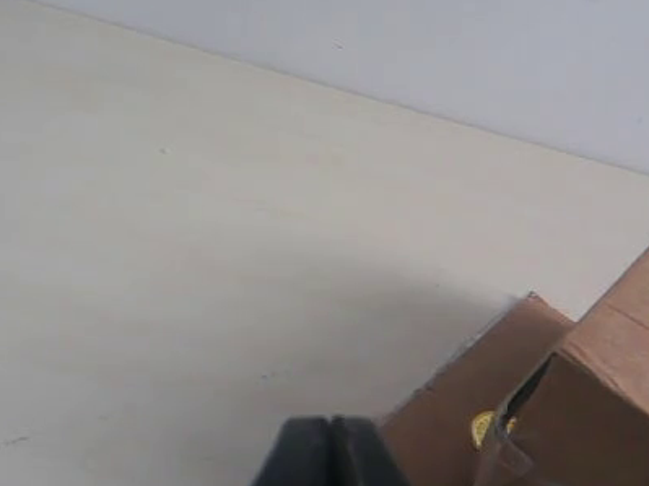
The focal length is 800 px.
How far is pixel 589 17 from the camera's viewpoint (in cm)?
61.8

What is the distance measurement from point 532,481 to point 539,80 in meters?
0.44

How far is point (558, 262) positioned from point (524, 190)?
0.291 feet

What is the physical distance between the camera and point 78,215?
0.45 meters

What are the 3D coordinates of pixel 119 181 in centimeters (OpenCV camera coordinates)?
(-12.3, -3.7, 48.4)

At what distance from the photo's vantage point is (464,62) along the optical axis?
65.2 cm

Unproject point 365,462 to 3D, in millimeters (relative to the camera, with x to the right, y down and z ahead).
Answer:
(5, 27, 99)

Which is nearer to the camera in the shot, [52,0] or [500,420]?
[500,420]

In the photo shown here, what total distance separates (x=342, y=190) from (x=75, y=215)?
0.578ft

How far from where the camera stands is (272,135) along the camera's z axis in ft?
1.89

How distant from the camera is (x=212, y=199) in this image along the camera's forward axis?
1.612 ft

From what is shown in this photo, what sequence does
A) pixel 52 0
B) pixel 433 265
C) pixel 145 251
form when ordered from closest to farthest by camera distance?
pixel 145 251 < pixel 433 265 < pixel 52 0

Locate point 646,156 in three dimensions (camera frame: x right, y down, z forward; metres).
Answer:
(0.272, -0.073, 0.682)

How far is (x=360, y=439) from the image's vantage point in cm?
10.7

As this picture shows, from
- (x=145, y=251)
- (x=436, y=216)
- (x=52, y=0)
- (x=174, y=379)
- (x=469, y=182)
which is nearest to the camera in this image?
(x=174, y=379)

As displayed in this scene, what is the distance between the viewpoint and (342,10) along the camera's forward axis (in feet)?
2.10

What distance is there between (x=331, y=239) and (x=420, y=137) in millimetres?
186

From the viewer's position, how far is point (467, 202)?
1.857 ft

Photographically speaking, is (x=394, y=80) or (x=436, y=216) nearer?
(x=436, y=216)

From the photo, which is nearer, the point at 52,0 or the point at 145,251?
the point at 145,251

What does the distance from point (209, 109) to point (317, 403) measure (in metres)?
0.29

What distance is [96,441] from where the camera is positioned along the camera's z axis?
0.33 m

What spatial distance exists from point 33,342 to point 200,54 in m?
0.36
